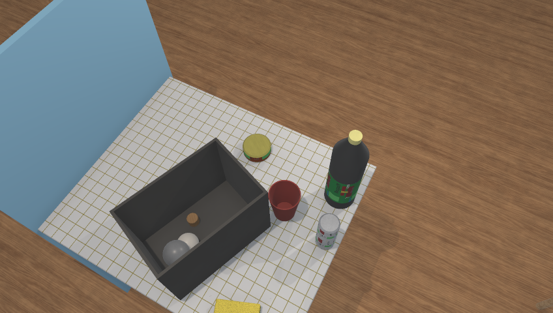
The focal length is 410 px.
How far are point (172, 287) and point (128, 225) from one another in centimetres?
19.3

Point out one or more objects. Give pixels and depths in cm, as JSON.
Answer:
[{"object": "can", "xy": [327, 231], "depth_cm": 98.5}, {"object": "cylinder", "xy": [193, 220], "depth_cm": 111.5}, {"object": "ball", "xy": [174, 251], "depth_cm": 99.1}]

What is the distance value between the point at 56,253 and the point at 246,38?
159.6 centimetres

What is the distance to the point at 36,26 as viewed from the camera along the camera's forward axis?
0.883 m

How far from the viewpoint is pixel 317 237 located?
1.052m

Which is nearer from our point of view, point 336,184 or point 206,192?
point 336,184

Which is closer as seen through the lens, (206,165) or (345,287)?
(206,165)

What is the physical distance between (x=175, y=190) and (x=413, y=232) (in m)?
1.286

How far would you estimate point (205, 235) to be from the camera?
44.19 inches

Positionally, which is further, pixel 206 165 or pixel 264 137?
pixel 264 137

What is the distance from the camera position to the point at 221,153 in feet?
3.446

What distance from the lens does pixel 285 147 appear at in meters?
1.262

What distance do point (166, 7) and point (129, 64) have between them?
171.6 cm

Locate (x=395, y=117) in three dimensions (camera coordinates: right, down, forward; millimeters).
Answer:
(652, -216, 2256)

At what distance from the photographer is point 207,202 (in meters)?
1.171

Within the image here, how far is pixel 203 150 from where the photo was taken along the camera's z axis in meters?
1.011

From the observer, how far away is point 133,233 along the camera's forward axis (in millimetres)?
1045

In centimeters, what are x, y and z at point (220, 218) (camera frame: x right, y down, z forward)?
(-15.5, 17.2, 114.6)
